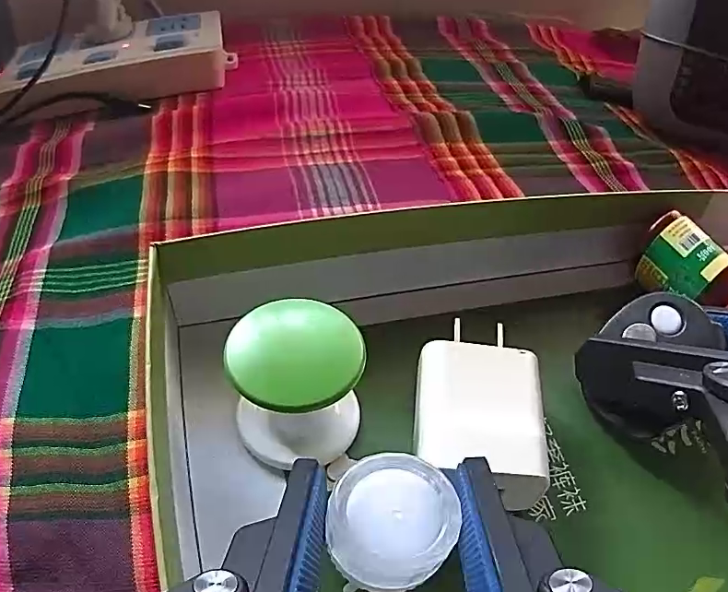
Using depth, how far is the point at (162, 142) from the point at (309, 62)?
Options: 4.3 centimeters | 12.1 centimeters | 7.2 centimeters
12.1 centimeters
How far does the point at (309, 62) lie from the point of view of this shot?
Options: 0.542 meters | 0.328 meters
0.328 meters
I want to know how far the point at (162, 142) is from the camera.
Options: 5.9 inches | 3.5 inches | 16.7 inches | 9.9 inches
9.9 inches
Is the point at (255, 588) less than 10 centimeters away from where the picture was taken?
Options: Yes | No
Yes
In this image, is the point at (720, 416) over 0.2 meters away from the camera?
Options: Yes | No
No
